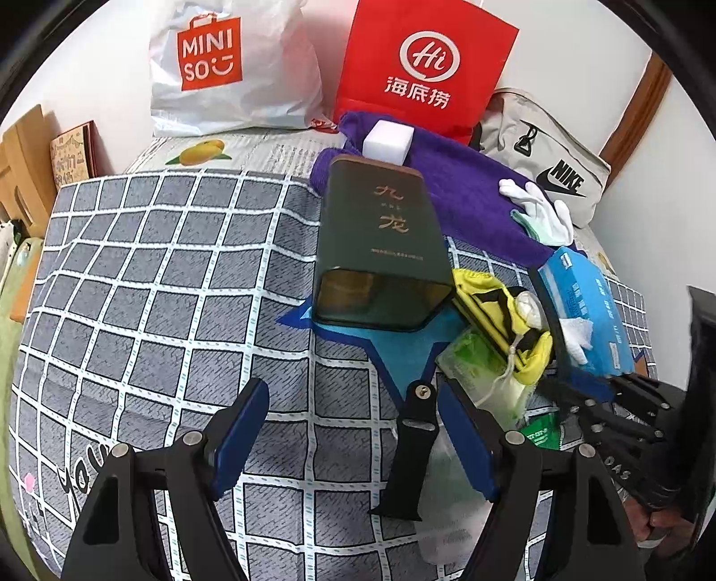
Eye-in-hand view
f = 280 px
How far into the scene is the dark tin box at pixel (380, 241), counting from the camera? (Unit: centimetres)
14.9cm
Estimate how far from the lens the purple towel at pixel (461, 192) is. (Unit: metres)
0.315m
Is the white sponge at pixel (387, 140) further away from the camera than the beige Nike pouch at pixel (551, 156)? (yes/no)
no
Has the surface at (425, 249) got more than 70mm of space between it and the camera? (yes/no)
yes
